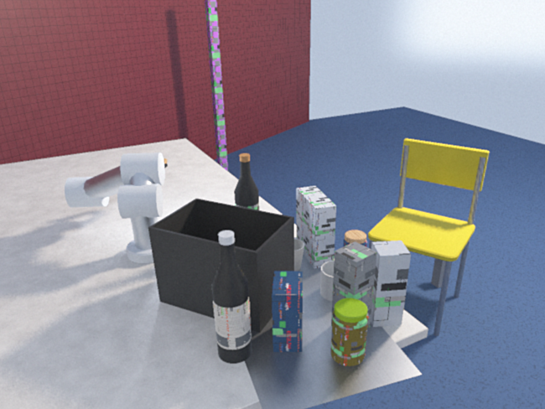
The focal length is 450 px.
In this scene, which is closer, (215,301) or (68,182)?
(215,301)

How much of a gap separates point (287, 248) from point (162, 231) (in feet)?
1.010

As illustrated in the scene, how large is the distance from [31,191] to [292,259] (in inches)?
51.82

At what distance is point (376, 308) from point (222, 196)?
0.950 metres

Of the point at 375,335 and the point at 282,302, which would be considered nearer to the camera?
the point at 282,302

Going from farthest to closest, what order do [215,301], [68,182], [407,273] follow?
[68,182] → [407,273] → [215,301]

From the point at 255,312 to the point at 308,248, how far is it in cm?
35.8

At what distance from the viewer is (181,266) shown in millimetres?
1110

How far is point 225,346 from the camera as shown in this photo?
0.966 m

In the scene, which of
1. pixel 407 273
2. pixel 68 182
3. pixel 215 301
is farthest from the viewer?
pixel 68 182

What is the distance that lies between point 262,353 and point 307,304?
211mm

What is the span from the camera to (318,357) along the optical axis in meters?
0.992

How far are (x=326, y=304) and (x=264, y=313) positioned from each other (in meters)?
0.183

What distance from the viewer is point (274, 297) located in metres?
0.952

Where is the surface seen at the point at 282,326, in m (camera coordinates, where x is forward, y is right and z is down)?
(0.982, 0.021, 0.267)

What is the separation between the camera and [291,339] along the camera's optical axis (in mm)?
995

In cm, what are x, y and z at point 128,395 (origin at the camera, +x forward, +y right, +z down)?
(91.2, -29.0, 38.6)

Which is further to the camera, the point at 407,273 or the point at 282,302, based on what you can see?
the point at 407,273

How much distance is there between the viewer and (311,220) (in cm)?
129.7

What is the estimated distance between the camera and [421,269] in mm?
2773

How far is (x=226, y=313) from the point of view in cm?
92.8

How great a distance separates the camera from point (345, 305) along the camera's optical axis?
946 millimetres

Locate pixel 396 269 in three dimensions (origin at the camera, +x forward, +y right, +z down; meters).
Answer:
(1.018, 0.282, 0.148)
